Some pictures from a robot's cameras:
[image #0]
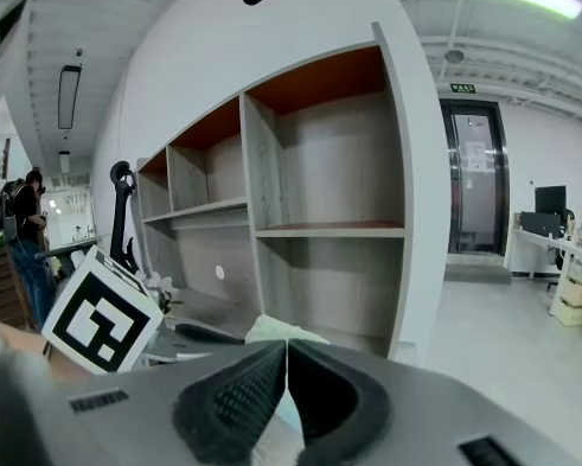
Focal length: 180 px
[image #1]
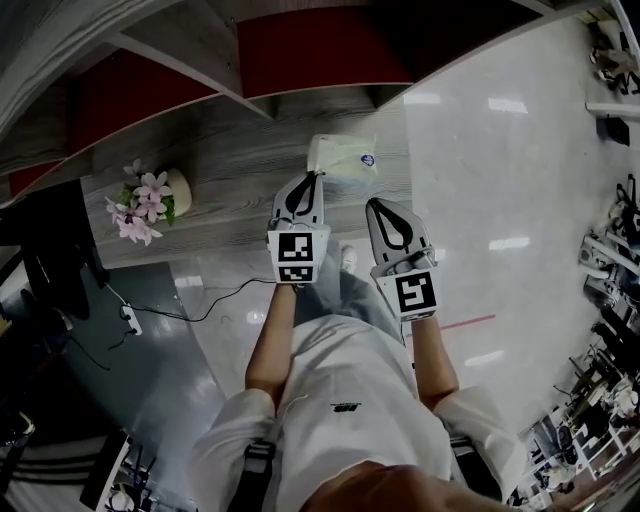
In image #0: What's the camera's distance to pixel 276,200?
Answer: approx. 0.386 m
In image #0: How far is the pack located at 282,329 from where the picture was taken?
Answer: approx. 0.187 m
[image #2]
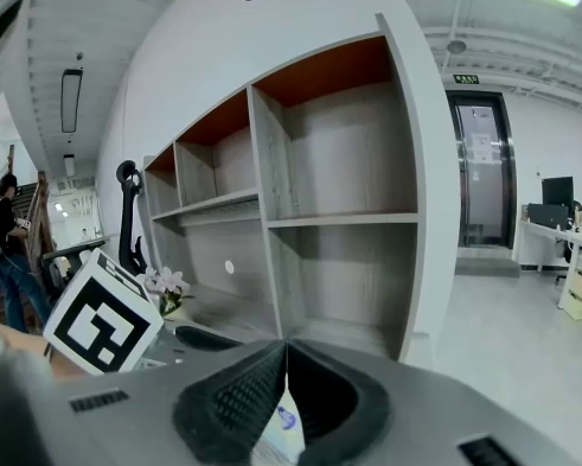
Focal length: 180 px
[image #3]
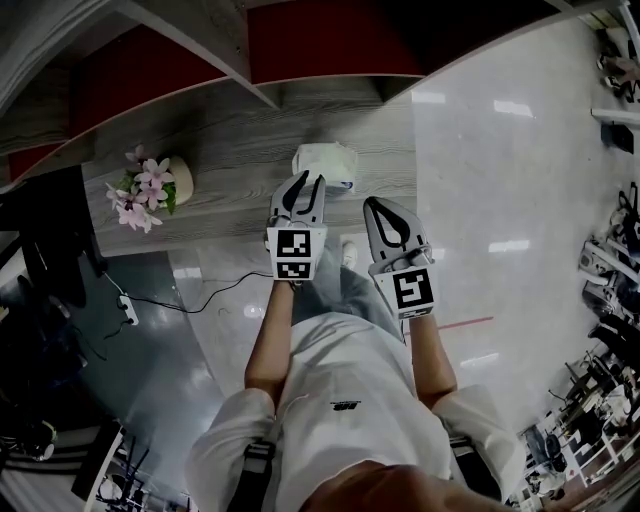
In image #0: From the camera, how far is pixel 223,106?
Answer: approx. 0.318 m
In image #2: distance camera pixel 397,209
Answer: approx. 0.322 m
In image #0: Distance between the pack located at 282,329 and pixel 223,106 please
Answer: approx. 0.416 m
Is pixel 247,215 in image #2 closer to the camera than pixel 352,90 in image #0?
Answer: no
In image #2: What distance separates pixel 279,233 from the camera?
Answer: approx. 0.359 m
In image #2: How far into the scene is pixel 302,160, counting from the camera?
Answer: approx. 0.402 m
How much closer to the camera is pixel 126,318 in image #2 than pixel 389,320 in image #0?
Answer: 0.261 m
